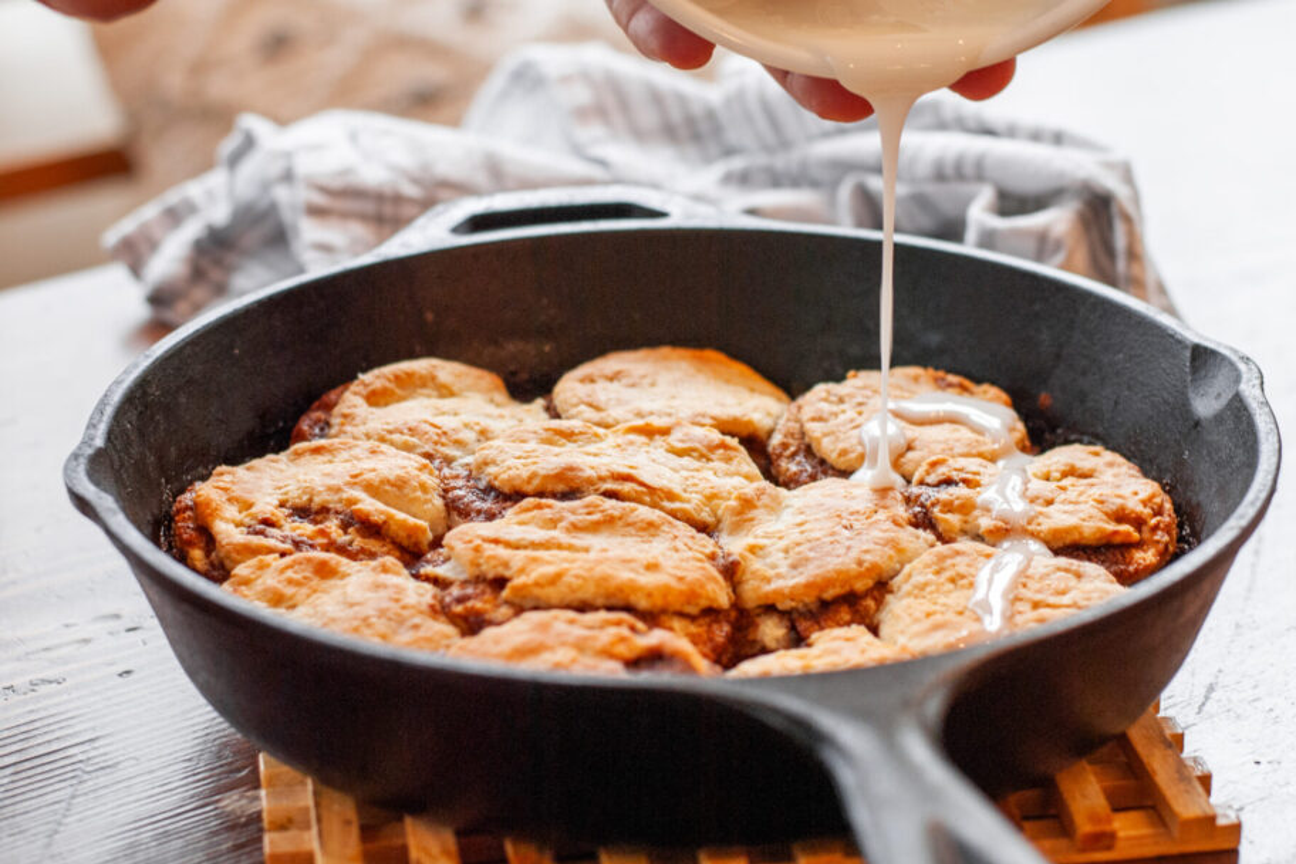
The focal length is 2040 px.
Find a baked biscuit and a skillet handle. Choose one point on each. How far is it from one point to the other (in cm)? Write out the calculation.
Baked biscuit: at (586, 567), depth ≈ 47.5 cm
Skillet handle: at (542, 215), depth ≈ 63.3 cm
Offset across the image ≈ 10.6 cm
Depth offset = 63.3 − 47.5 = 15.8 cm
Distance = √(offset across the image² + depth offset²) = √(10.6² + 15.8²) = 19.0 cm
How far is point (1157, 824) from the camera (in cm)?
45.8
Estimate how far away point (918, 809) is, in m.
0.370
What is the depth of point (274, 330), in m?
0.565
